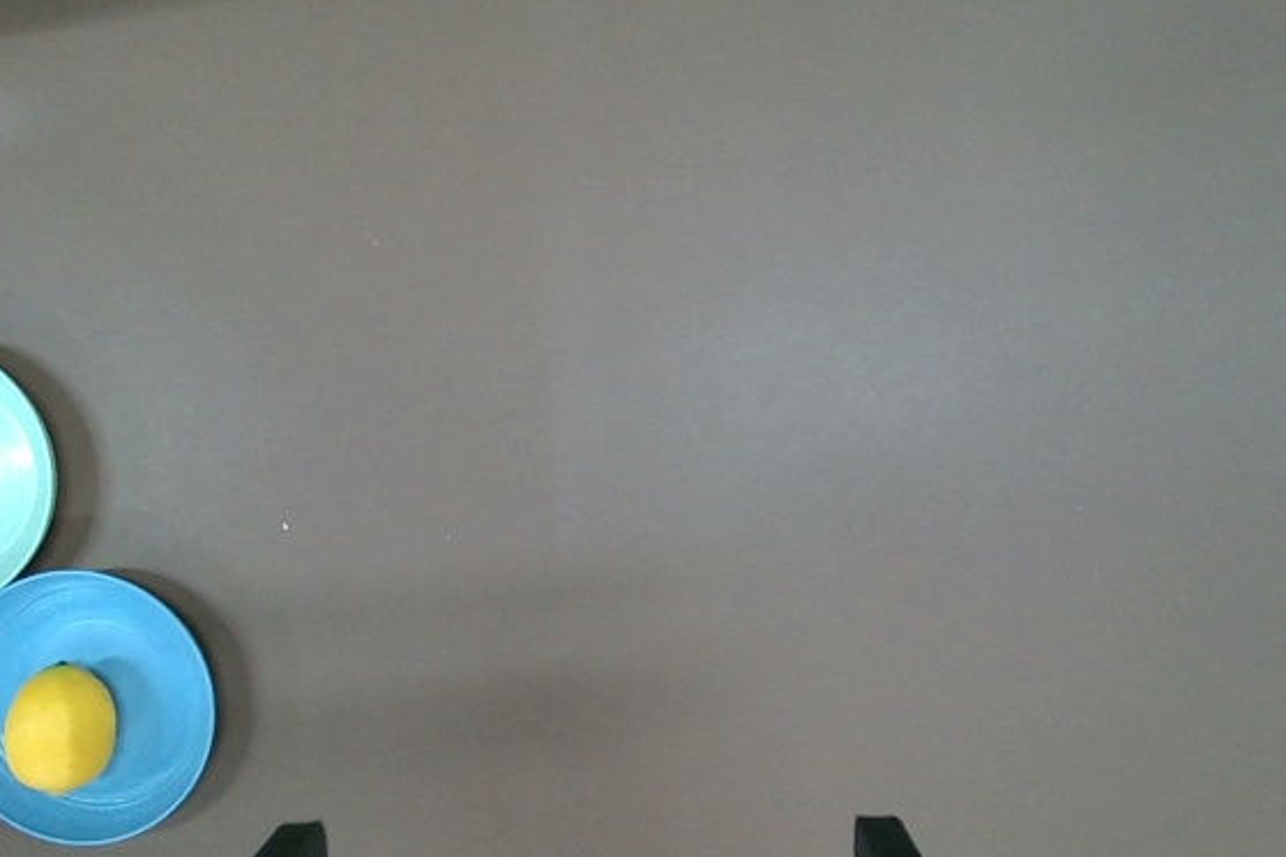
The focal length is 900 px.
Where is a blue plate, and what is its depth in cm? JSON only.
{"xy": [95, 620], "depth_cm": 64.5}
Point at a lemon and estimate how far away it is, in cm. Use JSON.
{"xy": [63, 715], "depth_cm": 59.5}
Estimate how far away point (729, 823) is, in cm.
63.8
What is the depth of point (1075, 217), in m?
0.600
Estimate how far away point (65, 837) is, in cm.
63.6
